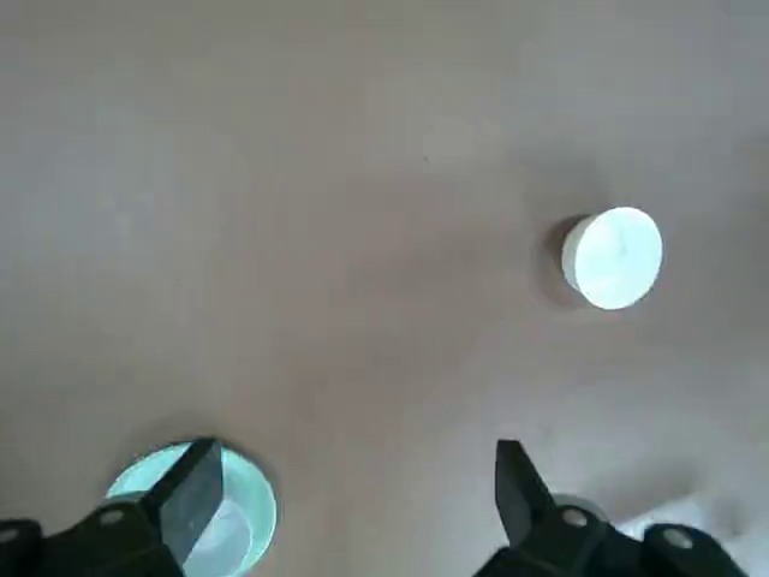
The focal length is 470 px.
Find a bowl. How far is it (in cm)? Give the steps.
Pixel: (614, 257)
Edges: (562, 272), (662, 247)
Size in pixels = √((662 - 562)² + (272 - 247)²) = 103 px
Physical size ≈ 11.9 cm
Distance = focal length × physical size / size in pixels = 470 × 11.9 / 103 = 54.3 cm
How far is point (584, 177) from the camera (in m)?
0.557
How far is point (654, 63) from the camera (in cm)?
54.9
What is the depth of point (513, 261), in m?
0.557
